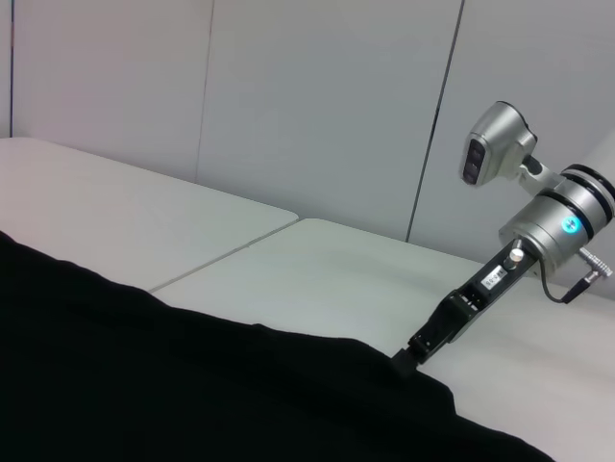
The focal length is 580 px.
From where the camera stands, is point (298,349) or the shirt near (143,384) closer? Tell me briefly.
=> Looks like the shirt near (143,384).
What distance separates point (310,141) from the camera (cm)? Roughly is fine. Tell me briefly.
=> 93 centimeters, roughly.
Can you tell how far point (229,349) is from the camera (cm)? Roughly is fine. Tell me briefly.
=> The depth is 48 centimeters.
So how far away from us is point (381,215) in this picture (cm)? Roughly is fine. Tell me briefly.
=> Maybe 93 centimeters.
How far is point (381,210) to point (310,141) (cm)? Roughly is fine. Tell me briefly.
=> Looks like 16 centimeters.
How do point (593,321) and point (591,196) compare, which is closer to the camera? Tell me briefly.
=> Point (591,196).
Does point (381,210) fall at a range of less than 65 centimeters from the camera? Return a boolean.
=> false
